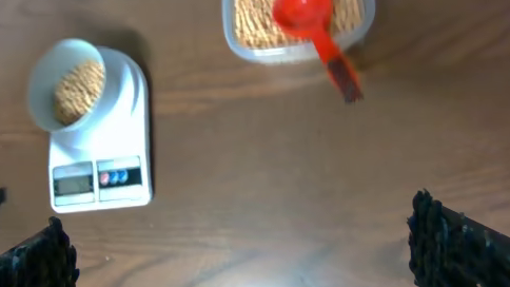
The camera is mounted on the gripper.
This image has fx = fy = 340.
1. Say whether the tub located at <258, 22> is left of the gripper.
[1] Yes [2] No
[2]
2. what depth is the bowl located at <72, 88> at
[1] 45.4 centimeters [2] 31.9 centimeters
[1]
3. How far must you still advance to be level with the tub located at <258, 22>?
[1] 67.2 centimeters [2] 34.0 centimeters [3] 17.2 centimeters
[2]
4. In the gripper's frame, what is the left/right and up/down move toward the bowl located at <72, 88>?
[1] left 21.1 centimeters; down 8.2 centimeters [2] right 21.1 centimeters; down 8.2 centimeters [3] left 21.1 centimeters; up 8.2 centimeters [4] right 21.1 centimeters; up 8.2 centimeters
[1]
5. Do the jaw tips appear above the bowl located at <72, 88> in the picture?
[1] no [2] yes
[1]
